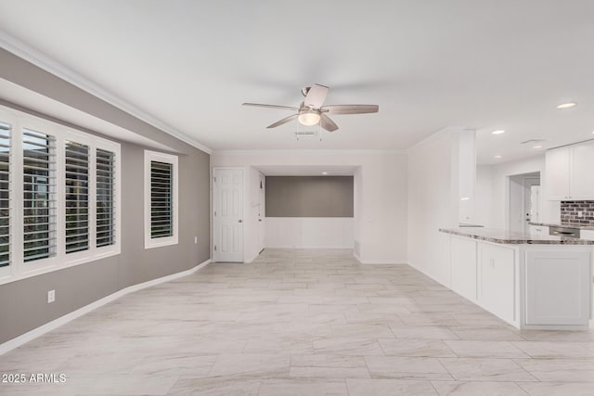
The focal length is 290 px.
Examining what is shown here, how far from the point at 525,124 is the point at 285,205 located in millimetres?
5773

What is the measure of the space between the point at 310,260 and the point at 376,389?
182 inches

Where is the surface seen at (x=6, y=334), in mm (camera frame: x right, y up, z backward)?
(-2551, -1200, -2516)

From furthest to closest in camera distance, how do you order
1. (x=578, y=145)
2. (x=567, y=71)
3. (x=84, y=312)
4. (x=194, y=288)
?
1. (x=578, y=145)
2. (x=194, y=288)
3. (x=84, y=312)
4. (x=567, y=71)

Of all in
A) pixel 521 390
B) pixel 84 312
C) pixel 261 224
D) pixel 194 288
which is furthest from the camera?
pixel 261 224

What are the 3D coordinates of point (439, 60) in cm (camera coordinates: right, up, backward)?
(114, 109, -228)

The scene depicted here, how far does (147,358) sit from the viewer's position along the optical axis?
2422 mm

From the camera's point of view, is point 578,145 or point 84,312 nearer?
point 84,312

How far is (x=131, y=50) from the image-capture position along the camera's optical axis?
2.16m

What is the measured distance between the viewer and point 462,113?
3.62 metres

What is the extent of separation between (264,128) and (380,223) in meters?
3.33

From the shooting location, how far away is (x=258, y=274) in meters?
5.26

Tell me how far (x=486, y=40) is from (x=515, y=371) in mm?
2492

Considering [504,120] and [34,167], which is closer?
[34,167]

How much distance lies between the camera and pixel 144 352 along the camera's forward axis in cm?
251

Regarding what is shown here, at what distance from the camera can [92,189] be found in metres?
3.59

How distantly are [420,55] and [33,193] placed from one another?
148 inches

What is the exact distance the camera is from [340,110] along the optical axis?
2754 millimetres

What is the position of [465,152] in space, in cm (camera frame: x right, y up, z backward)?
(258, 70, -438)

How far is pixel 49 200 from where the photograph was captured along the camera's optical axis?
298cm

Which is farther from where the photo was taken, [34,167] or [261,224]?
[261,224]

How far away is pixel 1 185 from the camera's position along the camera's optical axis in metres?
2.54

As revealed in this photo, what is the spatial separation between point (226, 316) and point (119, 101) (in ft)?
8.92
